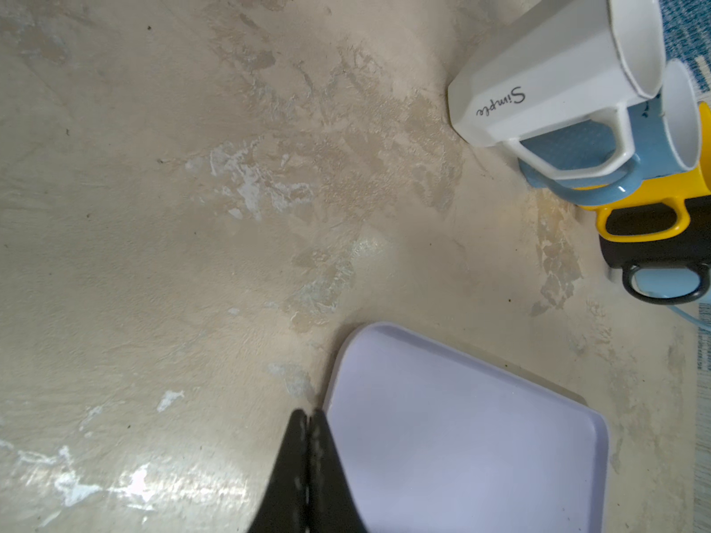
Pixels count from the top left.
how far away is the spot at (128, 443) from the camera in this shot
Reply in plain English.
Answer: It's 0.13 m away.
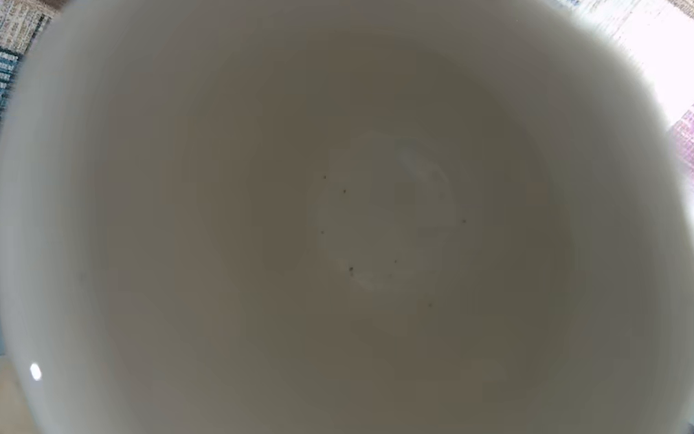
how far away is the spot at (618, 1) from the camera in this shot
Reply in plain English.
Answer: It's 0.73 m away.
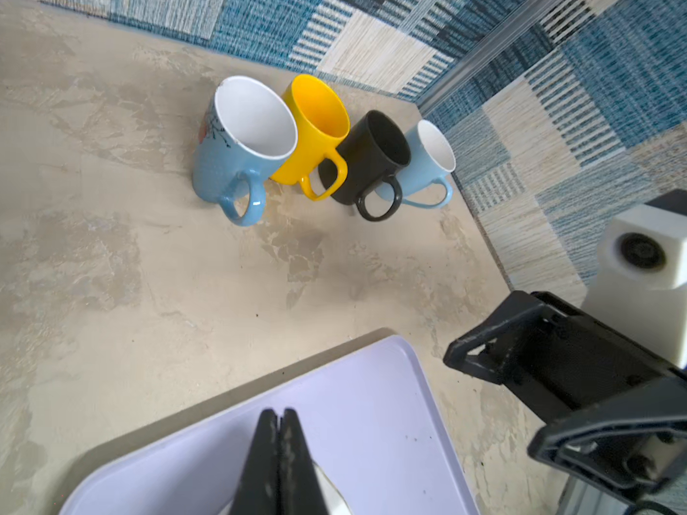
how far away is the spot at (521, 56) from the camera in this shot
Reply in plain English.
Answer: It's 0.71 m away.
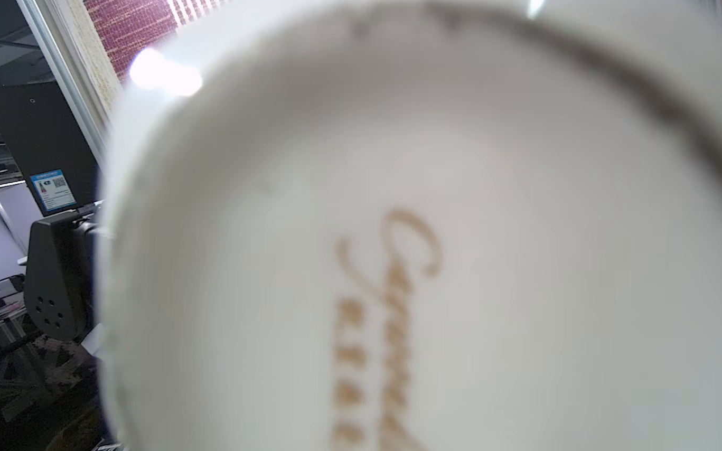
how far away is the spot at (80, 310) from the camera in this shot
Reply in plain English.
Answer: It's 0.38 m away.
